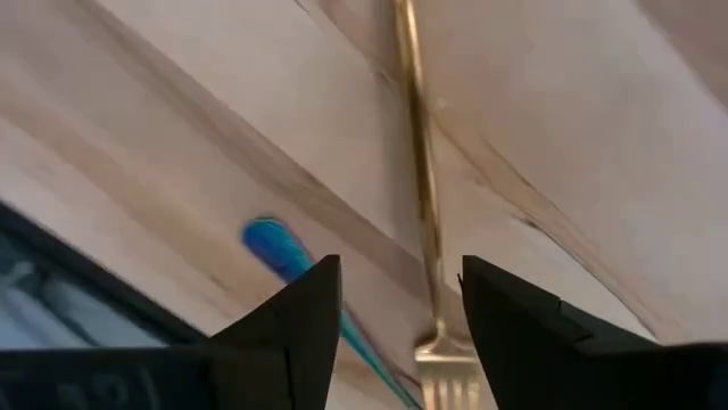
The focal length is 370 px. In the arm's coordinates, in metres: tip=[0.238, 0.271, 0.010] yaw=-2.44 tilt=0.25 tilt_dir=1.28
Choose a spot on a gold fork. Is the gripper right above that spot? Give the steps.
Gold fork: pixel (427, 229)
Where the gripper would land: (413, 238)
Offset right in the image: about 0.005 m
Offset up in the image: about 0.004 m
Image right, in the arm's axes = (cos(yaw), sin(yaw)) = (cos(-2.44), sin(-2.44)) = (-0.764, -0.645)
Image up, in the arm's axes = (-sin(yaw), cos(yaw)) = (0.645, -0.764)
Move = offset right * image right + offset up * image up = 0.005 * (-0.764, -0.645) + 0.004 * (0.645, -0.764) = (-0.001, -0.006) m
Target = tip + move = (0.238, 0.271) + (-0.001, -0.006) = (0.237, 0.265) m
Distance to move = sqrt((-0.001)^2 + (-0.006)^2) = 0.006 m
Lined up (within 0.02 m)? 0.006 < 0.02, so yes
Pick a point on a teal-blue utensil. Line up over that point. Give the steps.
Teal-blue utensil: pixel (274, 244)
Where the gripper would land: (413, 238)
Offset right in the image: about -0.048 m
Offset up in the image: about -0.007 m
Image right, in the arm's axes = (cos(yaw), sin(yaw)) = (cos(-2.44), sin(-2.44)) = (-0.764, -0.645)
Image up, in the arm's axes = (-sin(yaw), cos(yaw)) = (0.645, -0.764)
Move = offset right * image right + offset up * image up = -0.048 * (-0.764, -0.645) + (-0.007) * (0.645, -0.764) = (0.032, 0.036) m
Target = tip + move = (0.238, 0.271) + (0.032, 0.036) = (0.270, 0.307) m
Distance to move = sqrt(0.032^2 + 0.036^2) = 0.048 m
Lined up before the move (within 0.02 m)? 0.048 >= 0.02, so no
